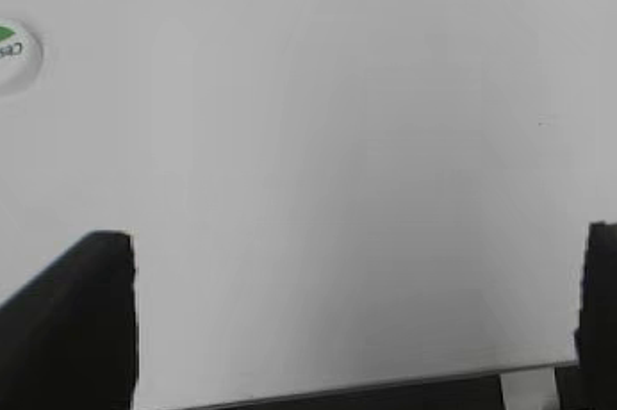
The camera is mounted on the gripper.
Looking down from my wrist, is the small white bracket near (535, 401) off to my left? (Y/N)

N

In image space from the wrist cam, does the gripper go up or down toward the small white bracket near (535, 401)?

down

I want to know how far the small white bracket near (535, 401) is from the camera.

roughly 35.5 centimeters

